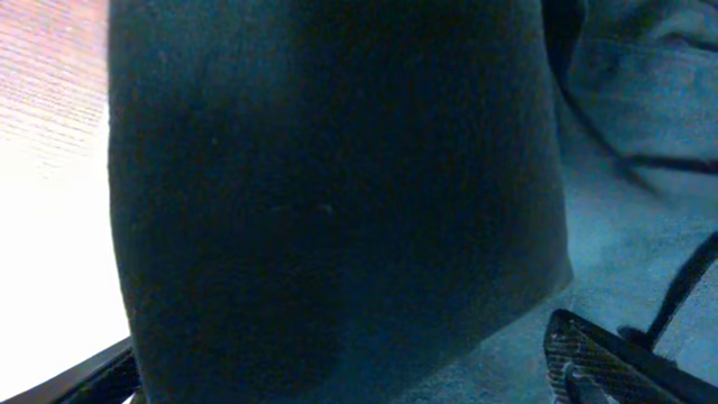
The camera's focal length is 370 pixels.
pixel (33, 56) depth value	18.9 cm
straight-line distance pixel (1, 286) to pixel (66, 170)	9.6 cm
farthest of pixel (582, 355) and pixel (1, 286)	Pixel (1, 286)
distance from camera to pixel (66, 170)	21.2 cm
